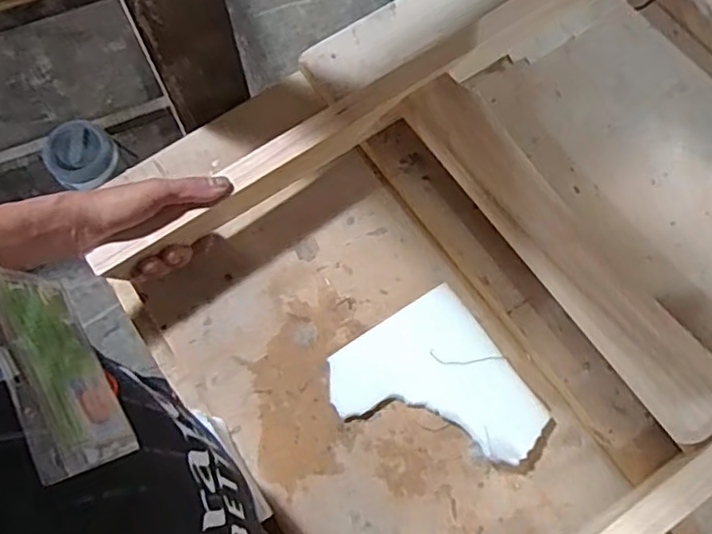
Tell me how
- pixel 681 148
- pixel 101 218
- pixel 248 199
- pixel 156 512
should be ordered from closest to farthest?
pixel 156 512
pixel 101 218
pixel 248 199
pixel 681 148

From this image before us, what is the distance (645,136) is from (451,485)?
17.65 inches

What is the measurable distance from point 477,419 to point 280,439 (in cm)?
20.1

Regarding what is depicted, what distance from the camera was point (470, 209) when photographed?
68.7 cm

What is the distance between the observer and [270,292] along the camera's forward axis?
26.97 inches

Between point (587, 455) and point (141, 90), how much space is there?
170.9 cm

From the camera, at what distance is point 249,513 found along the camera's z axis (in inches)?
18.96

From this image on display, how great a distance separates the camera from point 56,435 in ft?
0.854

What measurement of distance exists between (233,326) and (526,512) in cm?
35.4

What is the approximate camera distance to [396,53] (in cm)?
76.8

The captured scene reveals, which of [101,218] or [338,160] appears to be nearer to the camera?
[101,218]

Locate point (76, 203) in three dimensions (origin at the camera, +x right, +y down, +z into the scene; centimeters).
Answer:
(-25.6, -5.9, 56.9)

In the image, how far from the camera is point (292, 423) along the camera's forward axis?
63.7 centimetres

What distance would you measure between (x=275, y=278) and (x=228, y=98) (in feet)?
0.776

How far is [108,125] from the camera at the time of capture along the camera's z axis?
1650 mm

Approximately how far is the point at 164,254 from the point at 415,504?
1.145 feet

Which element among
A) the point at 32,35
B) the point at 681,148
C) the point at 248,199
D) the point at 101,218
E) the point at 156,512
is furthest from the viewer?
the point at 32,35

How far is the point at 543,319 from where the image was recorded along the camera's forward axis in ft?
2.099

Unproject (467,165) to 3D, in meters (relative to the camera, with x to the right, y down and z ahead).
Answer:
(0.116, -0.106, 0.647)

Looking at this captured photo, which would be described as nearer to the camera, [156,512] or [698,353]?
[156,512]

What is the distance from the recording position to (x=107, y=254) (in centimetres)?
58.8

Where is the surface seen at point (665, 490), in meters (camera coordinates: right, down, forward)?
(0.261, 0.189, 0.524)

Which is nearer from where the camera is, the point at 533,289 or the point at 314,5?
the point at 533,289
